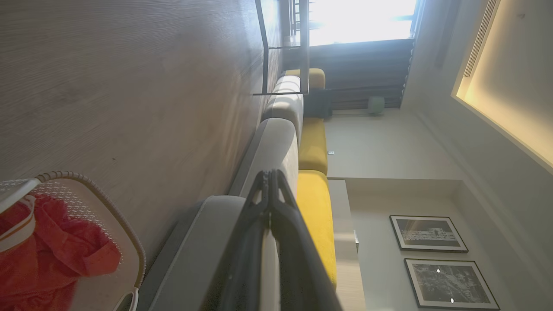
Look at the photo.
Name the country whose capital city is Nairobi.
Nairobi is the capital of Kenya.
Give me the direct distance from point <125, 28> to the laundry basket at <107, 216>. Reply in plain English.
As the crow flies, point <125, 28> to the laundry basket at <107, 216> is 0.50 m.
Estimate how far from the lens the laundry basket at <107, 216> is. Reply in plain English.
The picture puts the laundry basket at <107, 216> at a depth of 0.39 m.
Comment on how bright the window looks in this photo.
The window is overexposed and looks almost pure white.
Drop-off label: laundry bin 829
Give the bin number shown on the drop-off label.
The drop-off label gives bin number 829.
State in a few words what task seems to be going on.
Possibly tidying laundry
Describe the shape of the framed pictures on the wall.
The framed pictures are rectangular.
